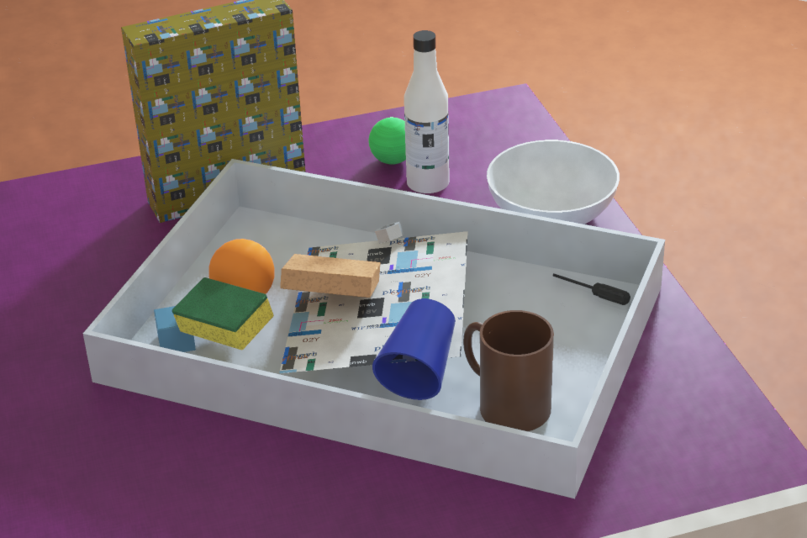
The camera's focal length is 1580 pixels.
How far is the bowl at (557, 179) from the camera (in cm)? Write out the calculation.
Actual span ≈ 17.4 cm
Edges: (489, 166), (615, 190)
Apparent span = √((615 − 489)² + (190 − 166)²) = 128 px
Distance from the camera = focal length × actual span ÷ apparent span = 1580 × 17.4 ÷ 128 = 214.8 cm
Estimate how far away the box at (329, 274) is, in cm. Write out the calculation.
Actual span ≈ 11.6 cm
Edges: (282, 270), (378, 280)
Apparent span = √((378 − 282)² + (280 − 270)²) = 97 px
Distance from the camera = focal length × actual span ÷ apparent span = 1580 × 11.6 ÷ 97 = 188.9 cm
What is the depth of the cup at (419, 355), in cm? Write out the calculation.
Actual span ≈ 11.4 cm
Edges: (395, 394), (449, 309)
Apparent span = √((449 − 395)² + (394 − 309)²) = 101 px
Distance from the camera = focal length × actual span ÷ apparent span = 1580 × 11.4 ÷ 101 = 178.3 cm
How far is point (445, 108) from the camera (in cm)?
213.7
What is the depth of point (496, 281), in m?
2.026
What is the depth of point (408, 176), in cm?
220.5
